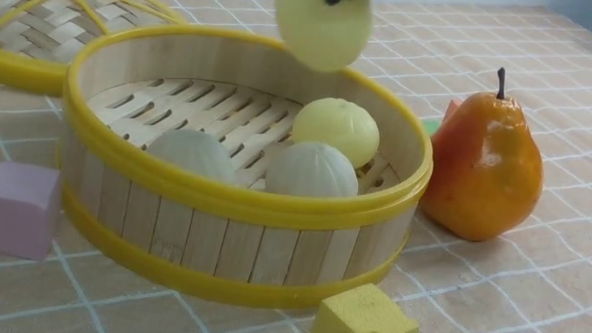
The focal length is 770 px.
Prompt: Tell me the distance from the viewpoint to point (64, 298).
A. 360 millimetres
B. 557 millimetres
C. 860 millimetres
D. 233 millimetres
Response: A

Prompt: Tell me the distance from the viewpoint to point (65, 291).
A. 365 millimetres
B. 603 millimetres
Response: A

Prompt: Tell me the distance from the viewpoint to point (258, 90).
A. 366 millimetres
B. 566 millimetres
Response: B

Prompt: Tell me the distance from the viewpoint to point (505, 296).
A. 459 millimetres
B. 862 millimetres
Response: A

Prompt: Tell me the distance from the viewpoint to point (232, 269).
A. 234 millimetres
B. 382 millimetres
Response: B

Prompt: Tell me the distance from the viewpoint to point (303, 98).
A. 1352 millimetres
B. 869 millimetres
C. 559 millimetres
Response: C

